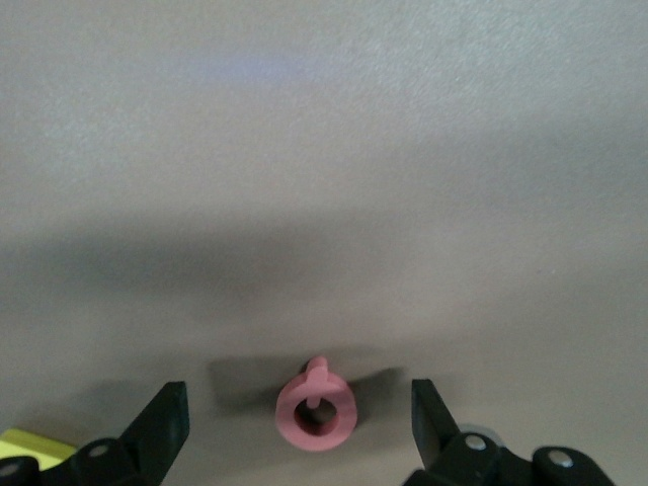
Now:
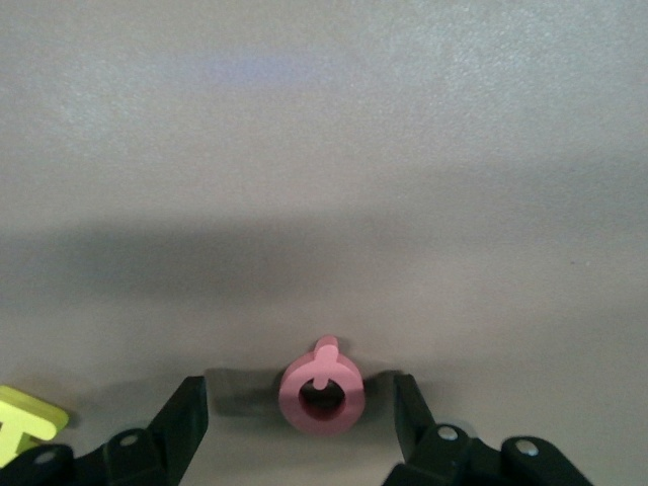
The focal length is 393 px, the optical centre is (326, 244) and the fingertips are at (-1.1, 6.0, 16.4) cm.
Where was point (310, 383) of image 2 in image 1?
[303, 403]
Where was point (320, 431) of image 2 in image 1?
[316, 446]
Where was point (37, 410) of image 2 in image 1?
[43, 447]
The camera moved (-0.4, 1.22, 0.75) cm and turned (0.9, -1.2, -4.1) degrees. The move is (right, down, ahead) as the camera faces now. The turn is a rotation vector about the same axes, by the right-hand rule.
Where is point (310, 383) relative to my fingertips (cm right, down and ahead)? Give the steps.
Same point in image 1: (303, 403)
Lens distortion: small
Corrected for the turn = (303, 403) rotated by (-0.9, 1.2, 4.1) degrees = (300, 408)
Disparity in y = 408 - 383 = 25 px
Pixels from centre = 408 - 244 = 164 px
Depth = (focal length * move down - pixels from centre * move ahead) / disparity = (393 * 1.22 - 164 * 0.75) / 25 = (479.46 - 123) / 25 = 356.46 / 25 = 14.3 cm
Right of the camera = (x - centre x) * depth / focal length = (310 - 326) * 14.3 / 393 = -0.6 cm
Down from the camera = (y - centre y) * depth / focal length = (383 - 244) * 14.3 / 393 = 5.1 cm
Offset = (right, down, depth) - fingertips = (-0.6, 5.1, 14.3) - (-1.1, 6.0, 16.4) = (0.5, -0.9, -2.1) cm
Between the fingers? maybe
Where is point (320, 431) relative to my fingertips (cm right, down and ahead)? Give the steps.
Same point in image 1: (316, 446)
Lens distortion: small
Corrected for the turn = (316, 446) rotated by (-0.9, 1.2, 4.1) degrees = (309, 453)
Disparity in y = 453 - 431 = 22 px
Pixels from centre = 453 - 244 = 209 px
Depth = (focal length * move down - pixels from centre * move ahead) / disparity = (393 * 1.22 - 209 * 0.75) / 22 = (479.46 - 156.75) / 22 = 322.71 / 22 = 14.7 cm
Right of the camera = (x - centre x) * depth / focal length = (320 - 326) * 14.7 / 393 = -0.2 cm
Down from the camera = (y - centre y) * depth / focal length = (431 - 244) * 14.7 / 393 = 7.0 cm
Offset = (right, down, depth) - fingertips = (-0.2, 7.0, 14.7) - (-1.1, 6.0, 16.4) = (0.9, 1.0, -1.7) cm
Between the fingers? yes
